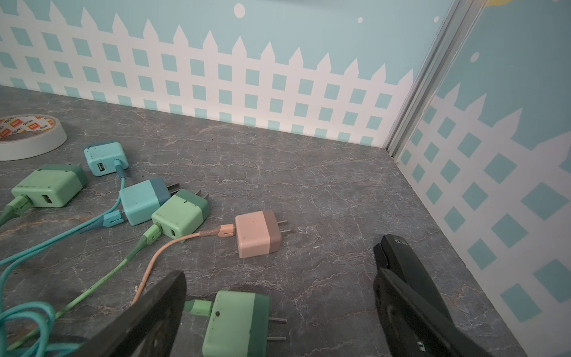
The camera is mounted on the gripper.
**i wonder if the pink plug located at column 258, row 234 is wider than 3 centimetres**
Yes

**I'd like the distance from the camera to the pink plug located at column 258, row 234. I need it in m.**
From where the picture was taken, the pink plug located at column 258, row 234 is about 0.212 metres away.

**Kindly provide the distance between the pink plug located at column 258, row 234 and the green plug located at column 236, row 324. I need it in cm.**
Straight-line distance, the pink plug located at column 258, row 234 to the green plug located at column 236, row 324: 7.6 centimetres.

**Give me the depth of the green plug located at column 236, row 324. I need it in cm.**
The z-distance from the camera to the green plug located at column 236, row 324 is 15.3 centimetres.

